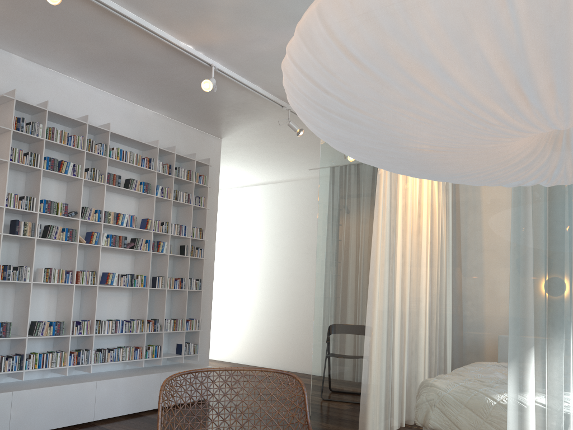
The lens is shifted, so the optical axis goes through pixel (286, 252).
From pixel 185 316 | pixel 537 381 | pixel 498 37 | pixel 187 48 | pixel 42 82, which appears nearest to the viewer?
pixel 498 37

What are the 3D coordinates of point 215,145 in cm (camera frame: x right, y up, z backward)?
(-79, 119, -552)

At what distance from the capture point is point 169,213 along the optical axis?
4.70 metres

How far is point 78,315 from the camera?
163 inches

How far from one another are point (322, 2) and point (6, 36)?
11.2 ft

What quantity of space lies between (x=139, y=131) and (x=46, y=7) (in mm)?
1627

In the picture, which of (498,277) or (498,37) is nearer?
(498,37)

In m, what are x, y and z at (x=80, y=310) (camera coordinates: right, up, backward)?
(-1.73, -0.49, -4.15)

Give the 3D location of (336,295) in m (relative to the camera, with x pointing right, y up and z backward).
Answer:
(0.30, -0.26, -2.93)

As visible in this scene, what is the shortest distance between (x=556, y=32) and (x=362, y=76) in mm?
359

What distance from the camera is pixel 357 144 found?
1.38 meters

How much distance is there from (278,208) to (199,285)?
275 centimetres

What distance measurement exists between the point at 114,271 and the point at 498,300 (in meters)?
3.27

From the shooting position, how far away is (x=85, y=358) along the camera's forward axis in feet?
13.0

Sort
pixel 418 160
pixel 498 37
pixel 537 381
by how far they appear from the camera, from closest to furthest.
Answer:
1. pixel 498 37
2. pixel 418 160
3. pixel 537 381

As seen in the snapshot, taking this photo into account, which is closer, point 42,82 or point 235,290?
point 42,82

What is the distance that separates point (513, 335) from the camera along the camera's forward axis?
2347 millimetres

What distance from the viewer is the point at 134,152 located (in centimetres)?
463

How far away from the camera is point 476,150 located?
1284mm

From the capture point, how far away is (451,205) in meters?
2.58

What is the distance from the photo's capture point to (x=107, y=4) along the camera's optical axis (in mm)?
2982

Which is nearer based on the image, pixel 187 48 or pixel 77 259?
pixel 187 48

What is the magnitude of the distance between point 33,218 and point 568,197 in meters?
3.48
